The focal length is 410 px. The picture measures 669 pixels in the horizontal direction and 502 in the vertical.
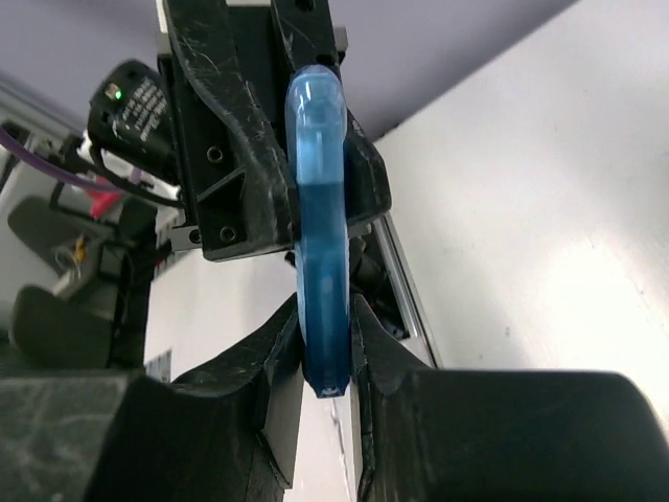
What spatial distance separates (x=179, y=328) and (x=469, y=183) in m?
0.62

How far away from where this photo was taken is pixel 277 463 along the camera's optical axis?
0.10 m

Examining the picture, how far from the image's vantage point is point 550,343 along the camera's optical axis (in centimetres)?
41.8

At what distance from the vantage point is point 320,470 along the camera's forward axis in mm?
516

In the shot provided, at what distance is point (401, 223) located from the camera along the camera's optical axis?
598mm

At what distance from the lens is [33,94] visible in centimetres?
57.2

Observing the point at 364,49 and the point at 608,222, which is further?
the point at 364,49

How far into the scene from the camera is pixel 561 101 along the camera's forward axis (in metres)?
0.52

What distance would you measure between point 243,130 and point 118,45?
22.12 inches

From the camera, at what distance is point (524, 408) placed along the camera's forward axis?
0.106 ft

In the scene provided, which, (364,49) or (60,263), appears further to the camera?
(60,263)

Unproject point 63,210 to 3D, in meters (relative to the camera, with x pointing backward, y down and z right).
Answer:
(-1.629, -0.150, -1.125)

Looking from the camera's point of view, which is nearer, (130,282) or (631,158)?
(631,158)

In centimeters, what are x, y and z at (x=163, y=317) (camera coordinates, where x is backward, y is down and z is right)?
(-87.9, 14.9, -38.7)

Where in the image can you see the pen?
[321, 251]

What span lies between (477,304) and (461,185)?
0.17 m

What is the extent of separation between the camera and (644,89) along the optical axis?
1.524 ft

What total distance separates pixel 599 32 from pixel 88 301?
106.24 inches
